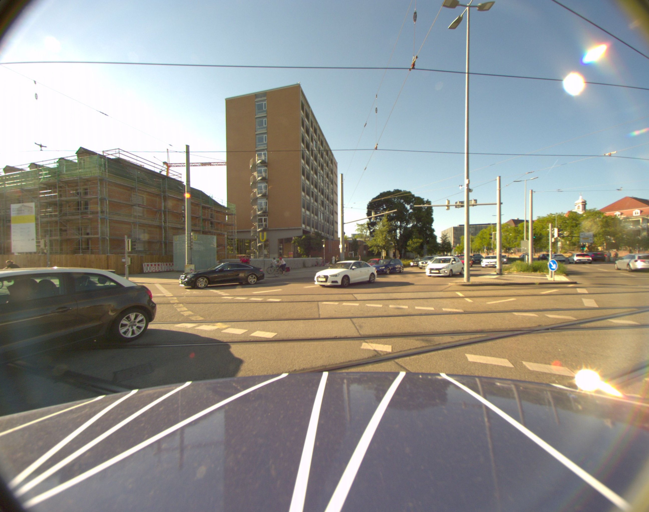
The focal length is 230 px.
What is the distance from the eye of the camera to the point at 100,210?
24.2m

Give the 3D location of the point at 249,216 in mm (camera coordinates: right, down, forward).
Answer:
(-17135, -9409, 51032)

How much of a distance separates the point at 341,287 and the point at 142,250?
1107 inches

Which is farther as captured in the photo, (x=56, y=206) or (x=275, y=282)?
(x=56, y=206)

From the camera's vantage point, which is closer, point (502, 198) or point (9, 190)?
point (502, 198)

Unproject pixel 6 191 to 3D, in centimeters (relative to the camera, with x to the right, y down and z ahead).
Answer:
(-3836, -810, 2734)

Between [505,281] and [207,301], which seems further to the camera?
[505,281]

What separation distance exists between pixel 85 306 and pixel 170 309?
4.10 m

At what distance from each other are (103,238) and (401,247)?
56.4 metres

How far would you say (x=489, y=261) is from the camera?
2654 centimetres

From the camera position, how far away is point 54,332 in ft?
10.6

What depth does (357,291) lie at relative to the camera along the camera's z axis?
36.7 feet

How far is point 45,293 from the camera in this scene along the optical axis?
3390 millimetres

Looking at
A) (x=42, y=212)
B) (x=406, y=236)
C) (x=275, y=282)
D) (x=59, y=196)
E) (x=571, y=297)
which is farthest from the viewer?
(x=406, y=236)

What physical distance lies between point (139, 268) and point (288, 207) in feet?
98.0

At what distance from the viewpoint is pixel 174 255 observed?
27818mm

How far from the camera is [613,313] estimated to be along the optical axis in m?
6.50

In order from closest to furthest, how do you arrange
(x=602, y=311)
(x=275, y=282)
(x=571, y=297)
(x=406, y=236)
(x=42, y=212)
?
(x=602, y=311) < (x=571, y=297) < (x=275, y=282) < (x=42, y=212) < (x=406, y=236)

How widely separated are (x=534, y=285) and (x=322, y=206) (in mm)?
58000

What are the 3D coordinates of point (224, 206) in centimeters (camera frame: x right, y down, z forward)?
(-1849, -945, 4150)

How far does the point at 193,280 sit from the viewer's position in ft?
39.5

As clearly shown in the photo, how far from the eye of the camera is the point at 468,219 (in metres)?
11.6

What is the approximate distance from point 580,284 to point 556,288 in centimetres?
342
